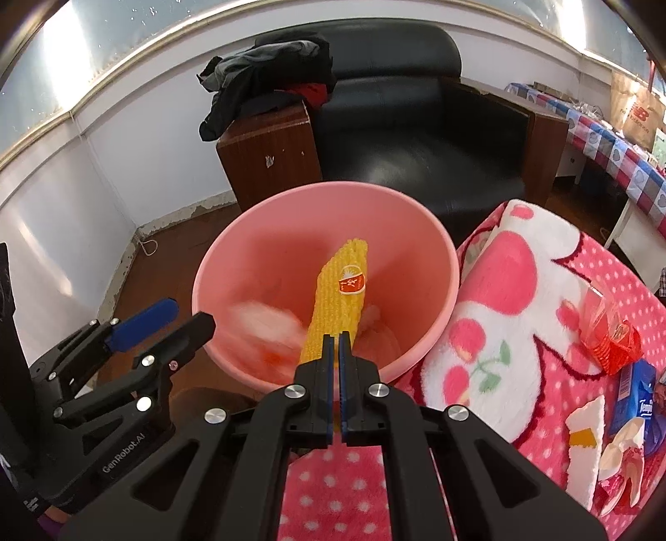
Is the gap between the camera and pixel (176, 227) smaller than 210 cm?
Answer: Yes
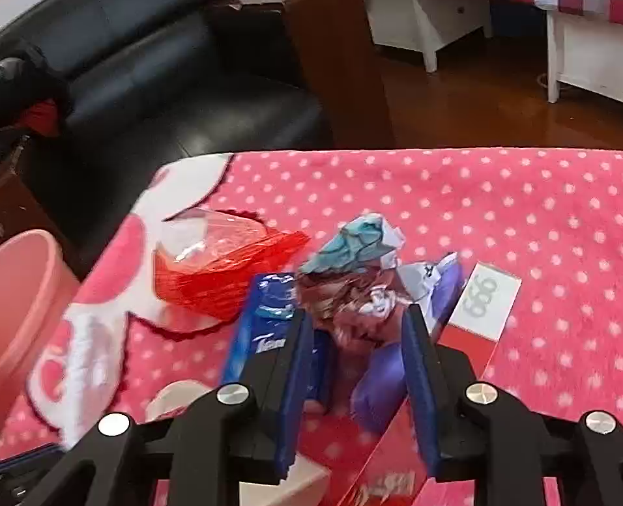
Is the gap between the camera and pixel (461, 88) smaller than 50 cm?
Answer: No
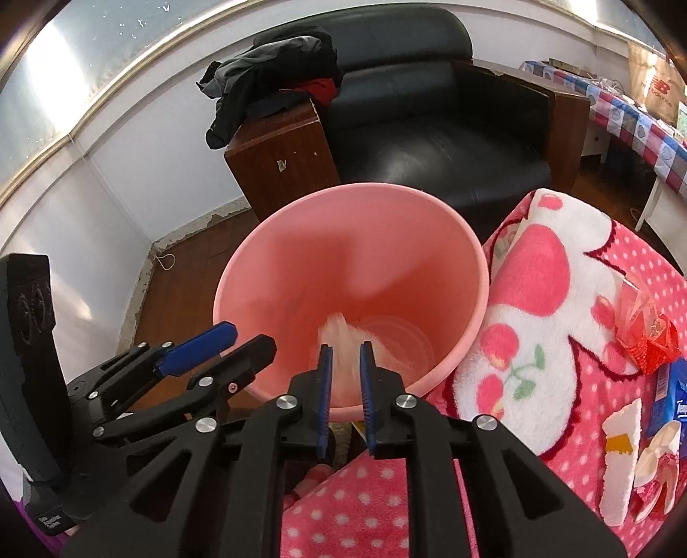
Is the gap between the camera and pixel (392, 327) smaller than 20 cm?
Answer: No
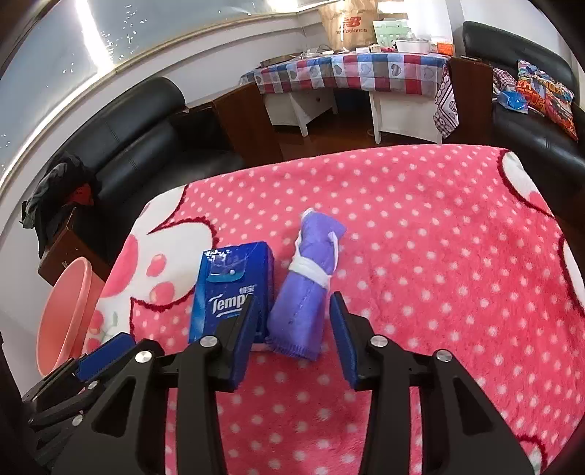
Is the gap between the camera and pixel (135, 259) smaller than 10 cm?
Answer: No
